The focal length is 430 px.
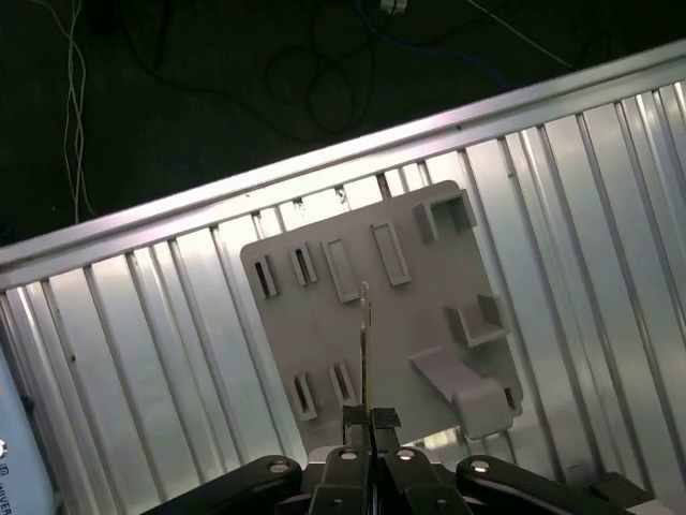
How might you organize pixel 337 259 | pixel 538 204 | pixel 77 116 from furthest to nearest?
pixel 77 116 > pixel 538 204 > pixel 337 259

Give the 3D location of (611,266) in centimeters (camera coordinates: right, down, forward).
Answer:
(25.8, 0.3, 40.2)

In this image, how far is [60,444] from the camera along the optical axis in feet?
1.251

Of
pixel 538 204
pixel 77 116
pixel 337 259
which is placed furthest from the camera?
pixel 77 116

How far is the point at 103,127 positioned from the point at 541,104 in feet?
3.903

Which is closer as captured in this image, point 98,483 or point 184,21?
point 98,483

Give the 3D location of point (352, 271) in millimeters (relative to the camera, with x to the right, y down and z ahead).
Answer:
(10, 7, 381)

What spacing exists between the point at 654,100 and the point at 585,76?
0.246 feet

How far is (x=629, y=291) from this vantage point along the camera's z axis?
0.404m

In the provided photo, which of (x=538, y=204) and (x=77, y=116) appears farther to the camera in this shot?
(x=77, y=116)

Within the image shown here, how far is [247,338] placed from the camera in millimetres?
390

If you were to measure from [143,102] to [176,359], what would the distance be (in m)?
1.052

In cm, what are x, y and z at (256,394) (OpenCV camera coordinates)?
(-7.7, 11.9, 38.9)

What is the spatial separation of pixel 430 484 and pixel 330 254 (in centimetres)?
28.2

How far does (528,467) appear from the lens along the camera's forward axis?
0.399 metres

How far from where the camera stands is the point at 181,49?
46.81 inches

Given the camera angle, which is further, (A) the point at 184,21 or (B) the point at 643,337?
(A) the point at 184,21

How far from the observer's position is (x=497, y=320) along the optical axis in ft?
1.171

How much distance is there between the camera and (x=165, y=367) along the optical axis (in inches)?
15.21

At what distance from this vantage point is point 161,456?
0.386 m

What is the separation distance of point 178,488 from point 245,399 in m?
0.100

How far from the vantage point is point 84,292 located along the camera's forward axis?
0.381 m

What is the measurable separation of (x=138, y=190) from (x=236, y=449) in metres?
1.005
